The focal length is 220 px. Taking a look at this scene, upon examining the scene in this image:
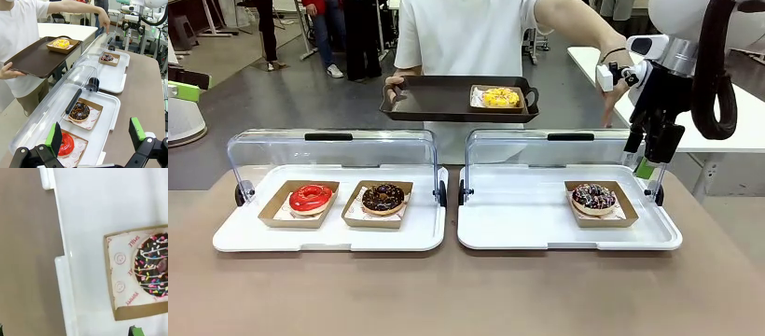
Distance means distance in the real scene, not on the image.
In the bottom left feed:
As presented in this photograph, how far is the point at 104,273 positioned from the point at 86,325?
9.2 centimetres

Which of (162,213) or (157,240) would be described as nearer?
(157,240)

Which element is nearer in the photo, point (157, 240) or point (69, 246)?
point (157, 240)

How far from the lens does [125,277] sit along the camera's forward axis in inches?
13.37

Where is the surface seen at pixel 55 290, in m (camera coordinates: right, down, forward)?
(-0.045, 0.062, 0.353)

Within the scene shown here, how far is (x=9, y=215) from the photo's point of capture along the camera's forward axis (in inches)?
13.14

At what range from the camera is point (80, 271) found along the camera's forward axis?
0.34 m

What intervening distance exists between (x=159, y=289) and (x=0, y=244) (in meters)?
0.26

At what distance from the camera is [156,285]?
312mm

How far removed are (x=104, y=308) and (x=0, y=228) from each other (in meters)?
0.21

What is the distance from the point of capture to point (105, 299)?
349mm

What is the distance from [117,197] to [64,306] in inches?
7.20

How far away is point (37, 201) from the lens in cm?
33.3

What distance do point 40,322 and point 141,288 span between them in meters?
0.18

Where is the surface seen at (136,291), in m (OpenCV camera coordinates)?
(0.085, 0.062, 0.344)

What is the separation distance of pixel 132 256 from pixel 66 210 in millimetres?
120

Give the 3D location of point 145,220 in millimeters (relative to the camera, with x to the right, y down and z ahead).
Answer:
(96, -50, 337)

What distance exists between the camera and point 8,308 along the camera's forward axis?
1.161ft

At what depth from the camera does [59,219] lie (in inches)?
12.30

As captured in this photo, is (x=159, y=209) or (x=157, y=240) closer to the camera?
(x=157, y=240)

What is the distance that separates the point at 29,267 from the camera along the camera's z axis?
1.136ft
